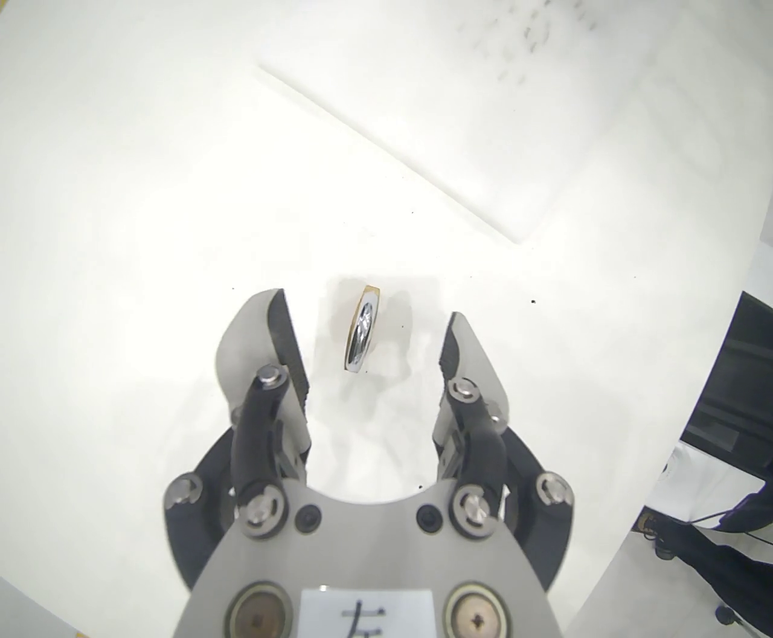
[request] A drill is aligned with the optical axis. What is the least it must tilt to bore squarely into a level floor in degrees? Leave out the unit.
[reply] 4
